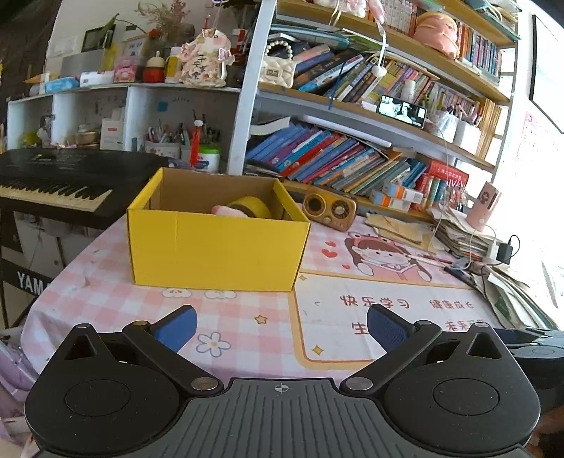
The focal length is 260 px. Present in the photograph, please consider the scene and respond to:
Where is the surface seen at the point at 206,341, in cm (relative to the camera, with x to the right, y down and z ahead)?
(-9.0, 11.6, 28.6)

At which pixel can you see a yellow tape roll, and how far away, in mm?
[252,207], 466 mm

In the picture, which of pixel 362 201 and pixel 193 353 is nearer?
pixel 193 353

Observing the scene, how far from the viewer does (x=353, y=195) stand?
882 mm

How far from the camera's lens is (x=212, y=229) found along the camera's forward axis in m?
0.321

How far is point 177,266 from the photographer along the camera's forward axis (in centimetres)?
33.6

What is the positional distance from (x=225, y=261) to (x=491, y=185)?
2.805ft

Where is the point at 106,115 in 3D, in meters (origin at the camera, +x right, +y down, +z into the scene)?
(-0.789, -0.573, 0.875)

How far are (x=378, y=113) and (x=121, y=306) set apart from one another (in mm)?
805

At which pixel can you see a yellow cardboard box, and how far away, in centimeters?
[215,246], 33.4 centimeters

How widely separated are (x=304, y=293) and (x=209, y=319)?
15.8 cm

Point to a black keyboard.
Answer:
(53, 183)

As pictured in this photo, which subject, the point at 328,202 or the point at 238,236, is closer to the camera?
the point at 238,236

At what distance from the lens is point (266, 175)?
808mm

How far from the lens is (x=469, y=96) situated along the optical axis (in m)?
0.718

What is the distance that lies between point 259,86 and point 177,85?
259 mm

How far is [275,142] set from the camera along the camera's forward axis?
0.802 m

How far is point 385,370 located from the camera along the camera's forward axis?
0.212 feet

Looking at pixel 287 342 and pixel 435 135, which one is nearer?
pixel 287 342

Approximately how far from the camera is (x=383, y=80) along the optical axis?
0.702 metres
